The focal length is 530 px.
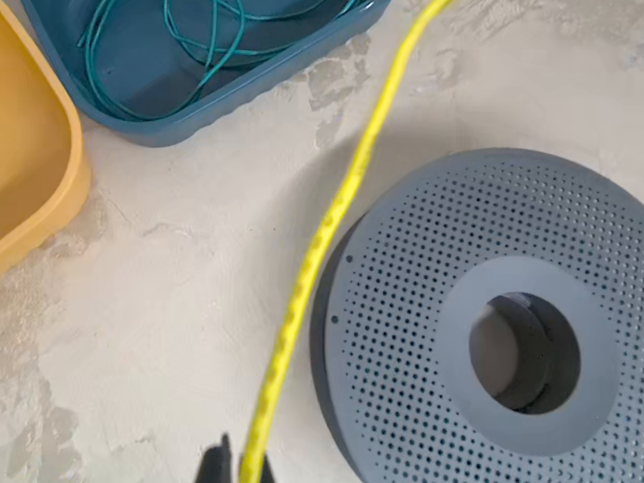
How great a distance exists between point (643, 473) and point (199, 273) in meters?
0.246

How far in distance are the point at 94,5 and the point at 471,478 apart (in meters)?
0.357

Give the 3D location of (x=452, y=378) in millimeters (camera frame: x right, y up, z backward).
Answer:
(60, -61, -283)

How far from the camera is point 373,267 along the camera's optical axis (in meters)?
0.285

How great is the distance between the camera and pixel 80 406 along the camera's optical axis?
1.035ft

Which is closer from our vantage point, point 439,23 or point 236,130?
point 236,130

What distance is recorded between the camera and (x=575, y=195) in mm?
306

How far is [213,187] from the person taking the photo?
347 millimetres

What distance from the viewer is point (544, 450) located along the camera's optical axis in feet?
0.933

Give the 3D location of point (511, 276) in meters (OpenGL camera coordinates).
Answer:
(0.094, -0.015, -0.295)

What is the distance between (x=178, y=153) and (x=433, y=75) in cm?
18.8

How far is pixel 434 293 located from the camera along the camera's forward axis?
0.287 m

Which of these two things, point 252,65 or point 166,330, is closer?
point 166,330

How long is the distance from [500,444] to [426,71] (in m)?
0.227

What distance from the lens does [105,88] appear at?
33.7 cm

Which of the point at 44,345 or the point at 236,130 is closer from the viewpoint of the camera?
the point at 44,345

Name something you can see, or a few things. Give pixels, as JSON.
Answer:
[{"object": "yellow cable", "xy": [339, 203]}]

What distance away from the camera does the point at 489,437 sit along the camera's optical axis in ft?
0.923
